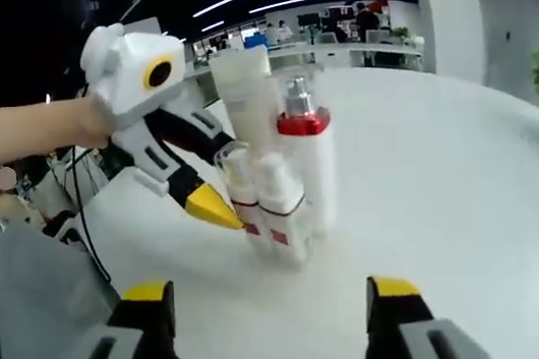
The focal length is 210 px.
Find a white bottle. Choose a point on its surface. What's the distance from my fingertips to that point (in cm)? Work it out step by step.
Where the fingertips would meet: at (287, 274), depth ≈ 12.8 cm
White bottle: at (279, 187), depth ≈ 14.1 cm
Forward = object depth - fingertip depth = 14.1 - 12.8 = 1.3 cm
Right of the fingertips ≈ -0.5 cm
Down from the fingertips ≈ -5.5 cm
Total distance = √(forward² + right² + down²) = √(1.3² + (-0.5)² + (-5.5)²) = 5.7 cm
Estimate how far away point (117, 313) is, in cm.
6.1
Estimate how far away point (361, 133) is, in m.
0.364
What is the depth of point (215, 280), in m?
0.204
